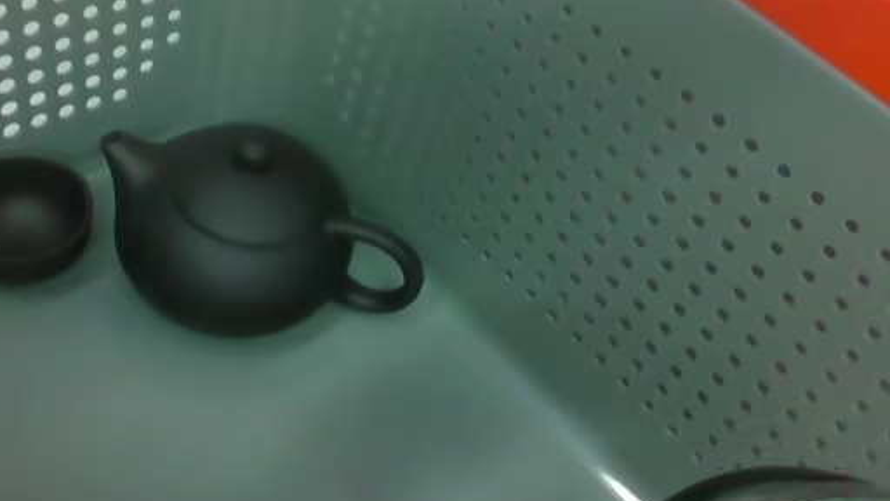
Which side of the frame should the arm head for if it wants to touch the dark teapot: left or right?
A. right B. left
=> B
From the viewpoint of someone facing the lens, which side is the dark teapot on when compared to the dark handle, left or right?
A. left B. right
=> B
